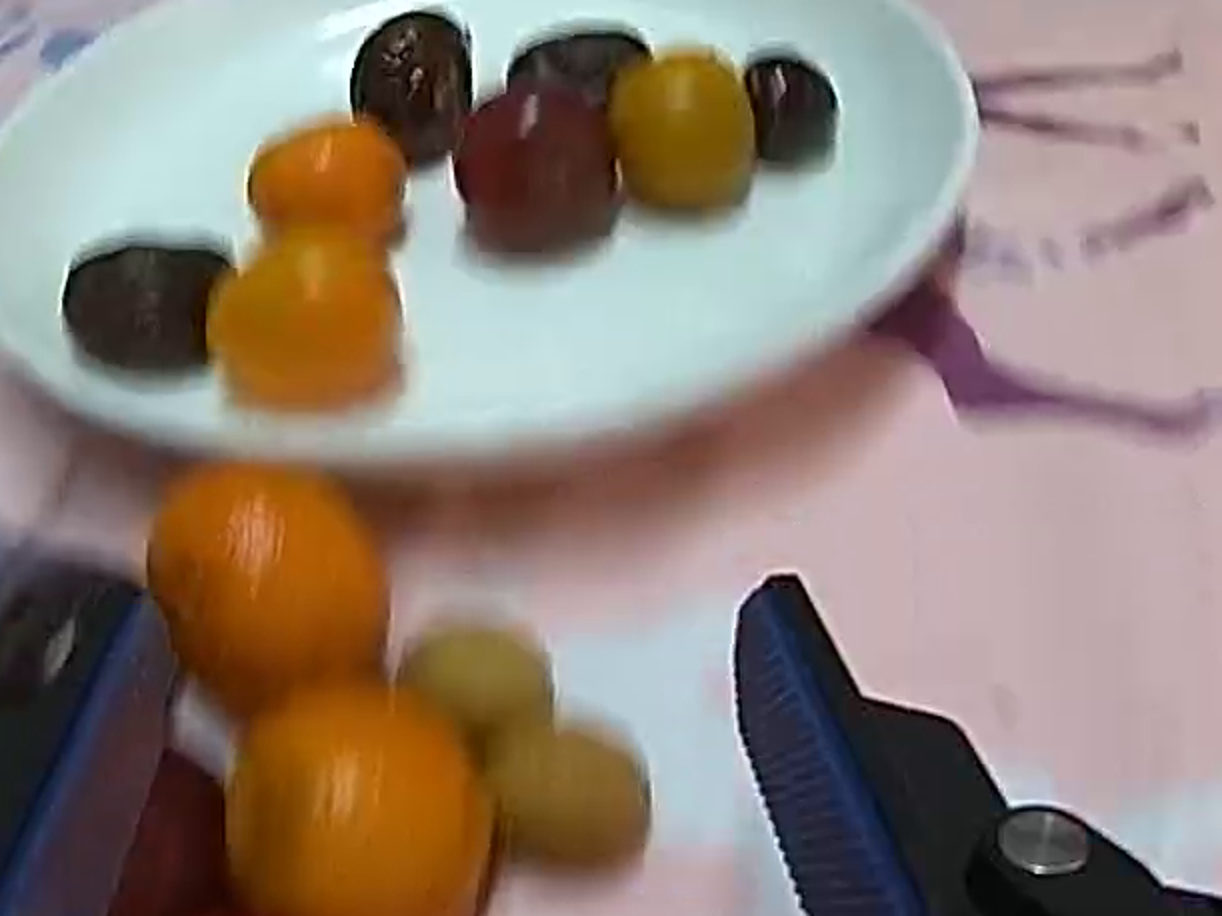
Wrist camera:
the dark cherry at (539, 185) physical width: 3.7 cm
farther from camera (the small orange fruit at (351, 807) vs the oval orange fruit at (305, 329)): The oval orange fruit
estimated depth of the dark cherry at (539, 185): 27.6 cm
